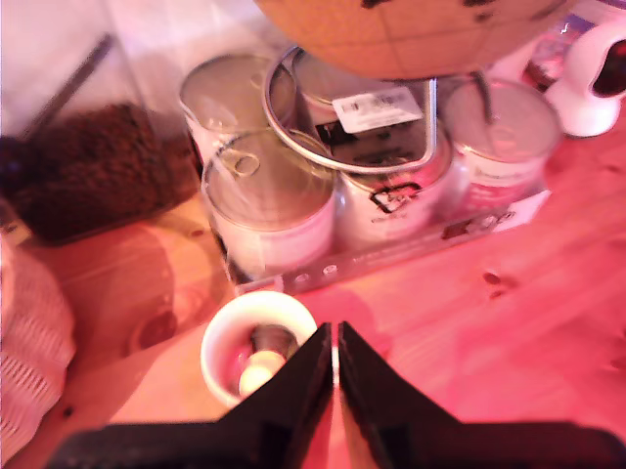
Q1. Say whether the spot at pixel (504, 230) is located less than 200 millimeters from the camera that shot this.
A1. No

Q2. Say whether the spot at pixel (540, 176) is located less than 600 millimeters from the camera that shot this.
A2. Yes

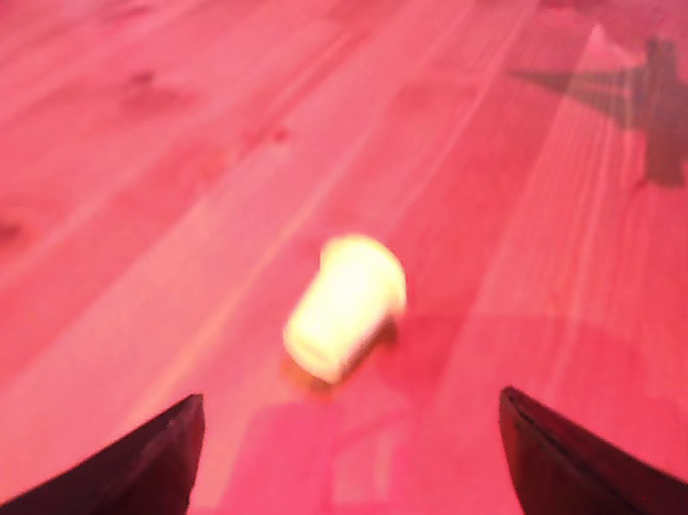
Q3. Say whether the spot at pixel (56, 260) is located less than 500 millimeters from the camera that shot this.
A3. Yes

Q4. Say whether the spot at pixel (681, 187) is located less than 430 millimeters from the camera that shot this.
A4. Yes

